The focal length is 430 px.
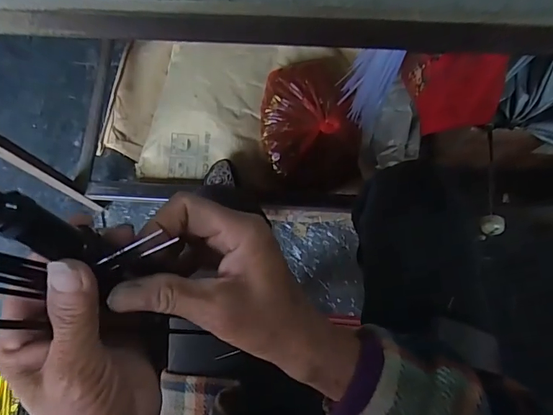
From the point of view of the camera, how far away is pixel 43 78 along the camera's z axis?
1.27 m

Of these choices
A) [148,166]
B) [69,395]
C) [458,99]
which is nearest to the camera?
[69,395]

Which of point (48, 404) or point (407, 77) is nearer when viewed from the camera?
point (48, 404)

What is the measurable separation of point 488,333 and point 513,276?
779mm

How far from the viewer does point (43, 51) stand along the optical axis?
125.2cm

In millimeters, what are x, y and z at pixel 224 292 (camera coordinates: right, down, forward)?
(-26, 42, 211)

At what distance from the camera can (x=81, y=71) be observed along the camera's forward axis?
3.963 feet

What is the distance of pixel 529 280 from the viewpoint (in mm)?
1055

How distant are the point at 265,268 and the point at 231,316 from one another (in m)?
0.03

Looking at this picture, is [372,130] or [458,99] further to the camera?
[372,130]

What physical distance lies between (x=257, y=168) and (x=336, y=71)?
12.27 inches

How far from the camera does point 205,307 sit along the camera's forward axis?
207 millimetres

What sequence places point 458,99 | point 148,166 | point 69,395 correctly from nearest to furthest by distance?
point 69,395 < point 458,99 < point 148,166

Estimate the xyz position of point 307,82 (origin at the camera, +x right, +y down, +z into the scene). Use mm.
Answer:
(73, -296, 1008)

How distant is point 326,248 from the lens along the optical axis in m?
1.07

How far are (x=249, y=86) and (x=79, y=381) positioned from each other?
939 millimetres

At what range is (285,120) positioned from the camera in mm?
989

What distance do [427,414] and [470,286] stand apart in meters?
0.25

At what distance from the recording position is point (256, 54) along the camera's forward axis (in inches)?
42.03

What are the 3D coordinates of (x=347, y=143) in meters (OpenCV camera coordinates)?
(0.172, -0.154, 1.029)

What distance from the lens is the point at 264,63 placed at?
1.07m

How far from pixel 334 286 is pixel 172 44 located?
760 mm

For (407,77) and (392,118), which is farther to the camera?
(392,118)
